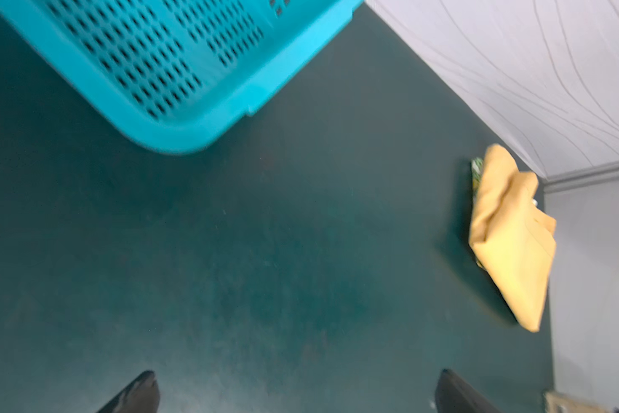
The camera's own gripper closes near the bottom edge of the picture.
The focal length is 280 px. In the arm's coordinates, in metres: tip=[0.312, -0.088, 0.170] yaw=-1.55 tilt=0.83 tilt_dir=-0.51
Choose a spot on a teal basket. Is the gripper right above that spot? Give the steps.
Teal basket: at (175, 57)
Where the gripper would land: (196, 336)
Offset right in the picture ≈ -0.036 m
Offset up in the picture ≈ 0.223 m
Picture right, in the arm's axes = (cos(yaw), sin(yaw)) = (cos(-1.55), sin(-1.55)) = (0.021, -1.000)
Picture up, in the arm's axes = (-sin(yaw), cos(yaw)) = (1.000, 0.021)
Move = offset right · picture right + offset up · picture up = -0.036 · (0.021, -1.000) + 0.223 · (1.000, 0.021) = (0.222, 0.041) m
Goal = tip + move = (0.312, -0.088) + (0.222, 0.041) = (0.534, -0.047) m
Distance to move = √(0.222² + 0.041²) = 0.226 m
Lined up (within 0.02 m)? 0.226 ≥ 0.02, so no
